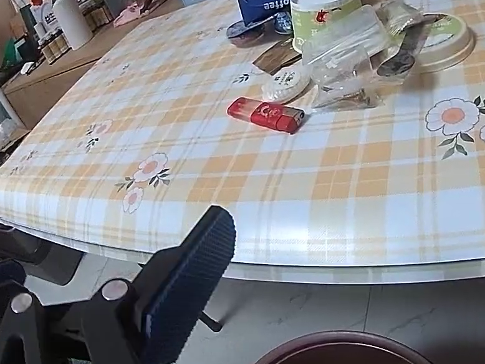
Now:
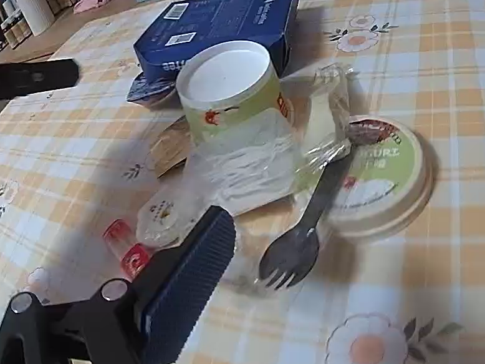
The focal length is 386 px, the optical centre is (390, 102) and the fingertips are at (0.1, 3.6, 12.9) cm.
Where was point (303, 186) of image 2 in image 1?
[392, 44]
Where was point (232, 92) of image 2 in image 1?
out of view
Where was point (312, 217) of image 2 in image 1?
[405, 49]
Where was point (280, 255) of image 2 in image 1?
[391, 63]
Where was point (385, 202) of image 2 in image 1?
[448, 42]
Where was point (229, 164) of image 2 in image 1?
[333, 46]
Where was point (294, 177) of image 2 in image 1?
[384, 42]
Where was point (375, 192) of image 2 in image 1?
[441, 39]
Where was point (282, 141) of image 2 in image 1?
[370, 28]
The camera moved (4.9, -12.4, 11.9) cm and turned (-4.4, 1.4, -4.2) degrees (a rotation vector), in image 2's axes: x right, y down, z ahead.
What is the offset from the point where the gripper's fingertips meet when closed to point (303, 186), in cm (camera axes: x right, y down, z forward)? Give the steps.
In image 1: (392, 44)
Lens distortion: small
Corrected for the turn = (392, 44) rotated by (4.4, -1.4, 4.2) degrees = (388, 13)
Parallax in y = 13 − 186 = -173 px
Pixels from centre = 13 − 102 = -89 px
Depth = (focal length × move down − pixels from centre × move ahead) / parallax = (386 × (-12.4) − (-89) × 11.9) / (-173) = (-4786.4 − (-1059.1)) / (-173) = -3727.3 / (-173) = 21.5 cm
Right of the camera ≈ -5.0 cm
Down from the camera ≈ 4.8 cm
Offset = (right, down, depth) − fingertips = (-5.0, 4.8, 21.5) − (0.1, 3.6, 12.9) = (-5.1, 1.2, 8.6) cm
Between the fingers? no
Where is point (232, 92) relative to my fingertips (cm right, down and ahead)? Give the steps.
In image 1: out of view, so can't triangulate
Estimated depth ≈ 23.0 cm
Right of the camera ≈ -10.0 cm
Down from the camera ≈ -0.7 cm
Offset = (right, down, depth) − fingertips = (-10.0, -0.7, 23.0) − (0.1, 3.6, 12.9) = (-10.1, -4.3, 10.1) cm
Between the fingers? no
